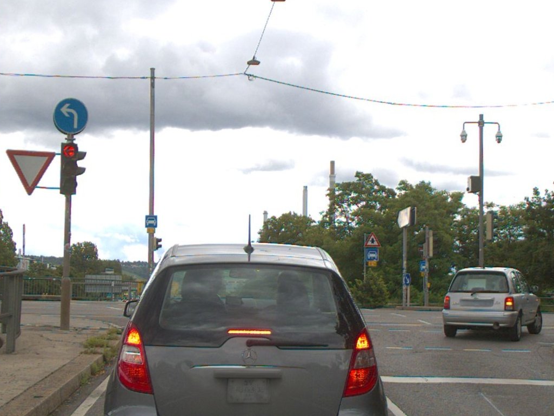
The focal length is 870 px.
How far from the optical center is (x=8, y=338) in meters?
13.3

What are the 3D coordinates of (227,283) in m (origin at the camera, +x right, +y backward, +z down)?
(-0.38, -6.65, 0.55)

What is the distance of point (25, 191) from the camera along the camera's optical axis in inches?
572

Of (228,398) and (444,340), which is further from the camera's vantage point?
(444,340)

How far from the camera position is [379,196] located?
7250cm

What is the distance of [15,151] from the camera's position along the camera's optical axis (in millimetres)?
15020

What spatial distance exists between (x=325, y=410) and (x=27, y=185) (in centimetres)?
1103

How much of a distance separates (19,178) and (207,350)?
10419mm

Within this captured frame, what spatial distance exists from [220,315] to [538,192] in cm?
4939

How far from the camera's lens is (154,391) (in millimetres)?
5048

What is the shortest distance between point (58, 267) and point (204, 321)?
34.2 metres

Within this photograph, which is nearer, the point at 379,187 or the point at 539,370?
the point at 539,370

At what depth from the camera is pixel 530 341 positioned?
1752cm

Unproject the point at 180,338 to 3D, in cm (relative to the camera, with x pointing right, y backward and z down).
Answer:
(-56, -509, 73)

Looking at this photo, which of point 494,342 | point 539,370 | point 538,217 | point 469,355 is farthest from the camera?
point 538,217

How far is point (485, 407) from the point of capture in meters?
9.06

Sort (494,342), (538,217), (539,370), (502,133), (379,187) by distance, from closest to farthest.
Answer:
(539,370), (494,342), (502,133), (538,217), (379,187)

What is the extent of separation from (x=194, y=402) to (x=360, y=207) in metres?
69.6

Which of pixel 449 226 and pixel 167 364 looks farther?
pixel 449 226

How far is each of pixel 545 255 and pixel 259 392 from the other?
46.9 m

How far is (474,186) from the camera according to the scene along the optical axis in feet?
96.9

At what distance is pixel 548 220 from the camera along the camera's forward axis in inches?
2034

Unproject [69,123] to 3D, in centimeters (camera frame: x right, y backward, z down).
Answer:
(-363, -1529, -141)
